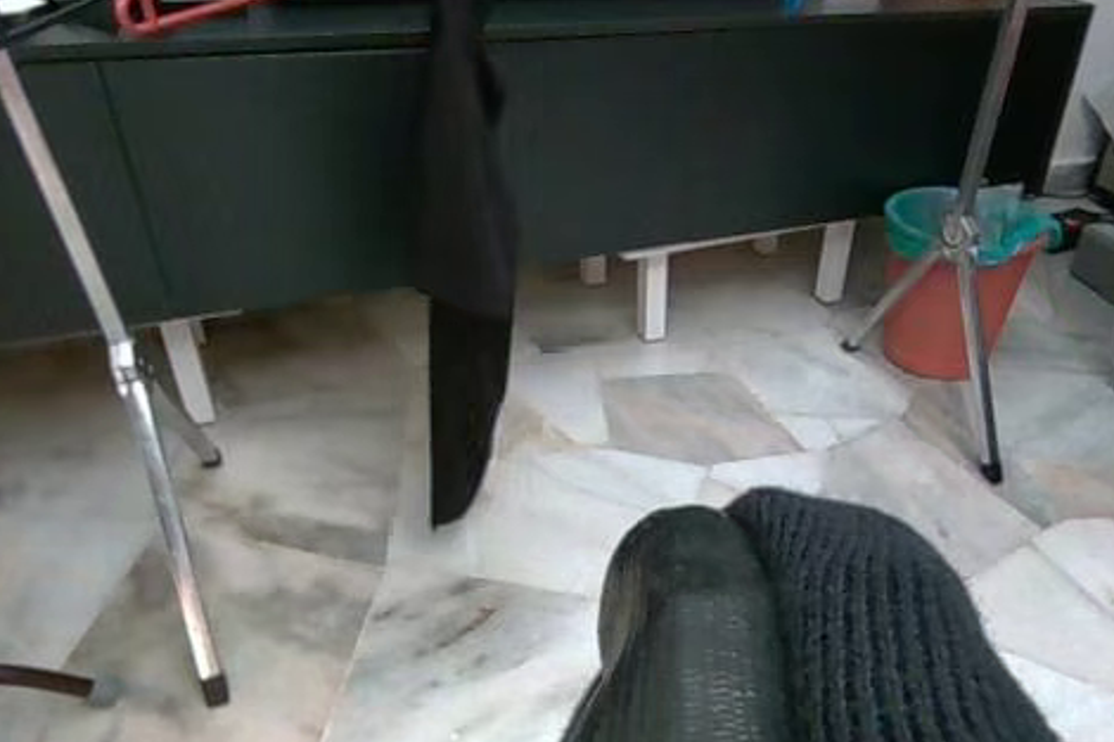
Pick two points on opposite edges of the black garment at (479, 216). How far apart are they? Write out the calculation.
Real span ≈ 9.9 cm
Edges: (420, 216), (513, 216)
Apparent span = 513 − 420 = 93 px
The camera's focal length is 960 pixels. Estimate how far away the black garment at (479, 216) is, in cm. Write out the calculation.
Depth = focal length × real span ÷ apparent span = 960 × 9.9 ÷ 93 = 102.2 cm
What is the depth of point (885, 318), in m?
1.53
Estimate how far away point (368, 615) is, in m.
1.09
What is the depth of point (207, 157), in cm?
105.6
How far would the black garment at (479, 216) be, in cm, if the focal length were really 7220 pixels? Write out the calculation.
Depth = focal length × real span ÷ apparent span = 7220 × 9.9 ÷ 93 = 768.6 cm
